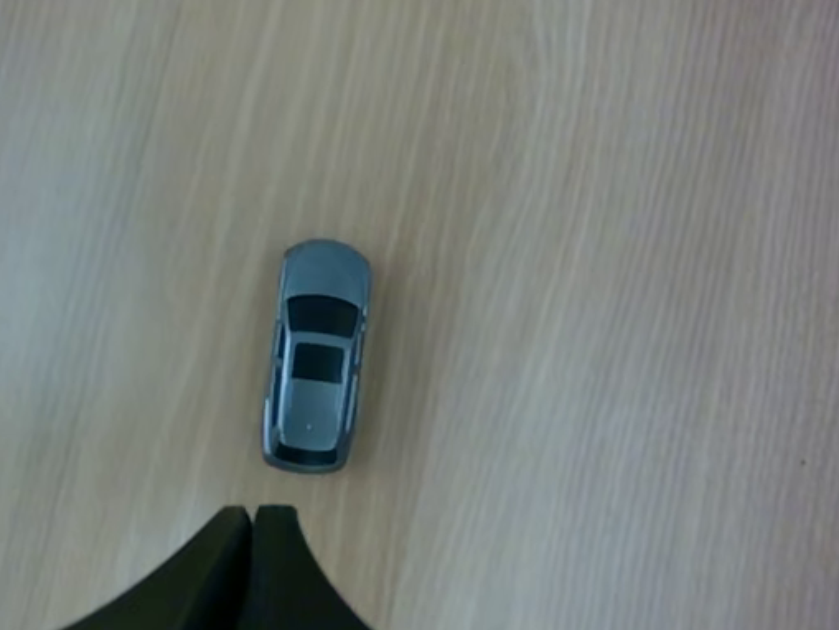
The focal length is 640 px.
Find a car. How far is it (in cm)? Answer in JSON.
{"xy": [320, 355], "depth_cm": 17.8}
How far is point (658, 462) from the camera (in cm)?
19.7
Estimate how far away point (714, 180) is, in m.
0.20
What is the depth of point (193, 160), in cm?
19.8
